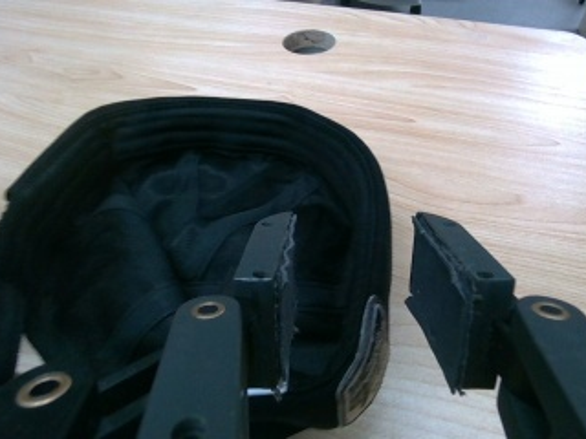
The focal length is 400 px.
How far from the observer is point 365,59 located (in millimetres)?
346

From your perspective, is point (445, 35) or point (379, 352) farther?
point (445, 35)

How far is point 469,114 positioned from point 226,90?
0.191 m

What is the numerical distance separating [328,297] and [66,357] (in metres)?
0.117

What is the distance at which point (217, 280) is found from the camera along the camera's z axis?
0.187m

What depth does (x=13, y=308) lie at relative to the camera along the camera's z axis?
17.1 cm

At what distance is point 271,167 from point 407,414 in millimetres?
156

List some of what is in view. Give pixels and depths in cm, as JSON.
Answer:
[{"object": "black hat", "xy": [162, 211], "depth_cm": 23.8}]

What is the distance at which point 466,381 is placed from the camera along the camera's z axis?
2.94 inches

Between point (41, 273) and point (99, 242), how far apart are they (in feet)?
0.094

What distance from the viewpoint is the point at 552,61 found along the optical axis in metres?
0.328

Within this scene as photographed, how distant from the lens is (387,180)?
247mm

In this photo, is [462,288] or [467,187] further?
[467,187]

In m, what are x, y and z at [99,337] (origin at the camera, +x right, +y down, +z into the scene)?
(-0.081, 0.050, 0.174)

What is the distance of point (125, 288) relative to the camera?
0.582 feet

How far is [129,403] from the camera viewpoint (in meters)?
0.064

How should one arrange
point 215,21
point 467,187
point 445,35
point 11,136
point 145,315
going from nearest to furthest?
point 145,315, point 467,187, point 11,136, point 445,35, point 215,21

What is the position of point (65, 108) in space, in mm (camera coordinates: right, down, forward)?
(-178, -87, 323)
